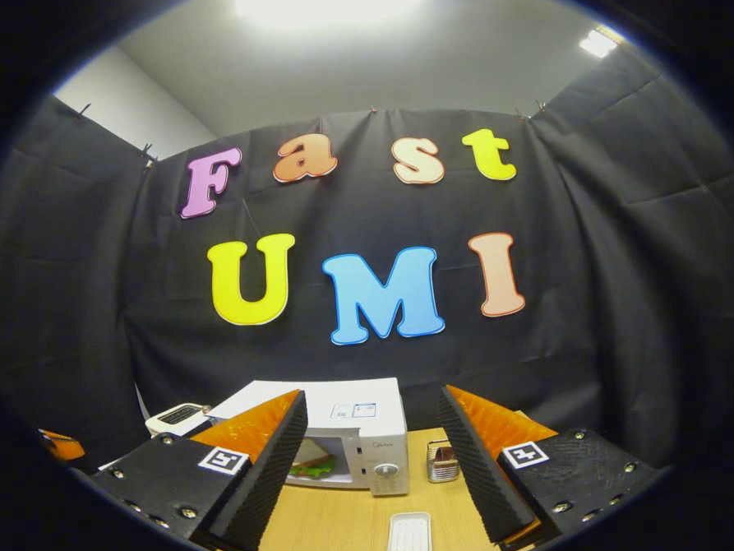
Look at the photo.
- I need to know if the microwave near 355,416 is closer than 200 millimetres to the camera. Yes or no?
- no
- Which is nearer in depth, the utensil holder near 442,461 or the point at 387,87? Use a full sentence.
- Out of the utensil holder near 442,461 and the point at 387,87, closest to the camera is the utensil holder near 442,461.
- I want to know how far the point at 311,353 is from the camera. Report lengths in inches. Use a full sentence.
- In camera coordinates, the point at 311,353 has a depth of 29.3 inches.
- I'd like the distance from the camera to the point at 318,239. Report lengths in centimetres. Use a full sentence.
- Relative to the camera, the point at 318,239 sits at a depth of 79.9 centimetres.
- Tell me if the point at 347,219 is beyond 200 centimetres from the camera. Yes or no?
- no
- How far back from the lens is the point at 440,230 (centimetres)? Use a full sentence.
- The range from the camera to the point at 440,230 is 80.7 centimetres.
